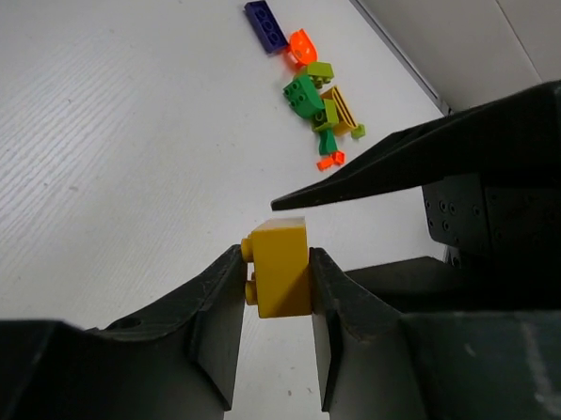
Prompt: Of the two, the spot at [183, 97] and the spot at [314, 10], which one is farther back?
Response: The spot at [314, 10]

Prompt: Okay, the spot at [285, 216] versus the spot at [250, 386]: which one's closer to the camera?
Response: The spot at [250, 386]

Prompt: depth from camera for the spot at [30, 22]
Answer in centimeters.
Response: About 31.2 centimeters

Prompt: How far off is the spot at [53, 70] from whoever took this picture? Answer in centimeters.
Response: About 31.4 centimeters

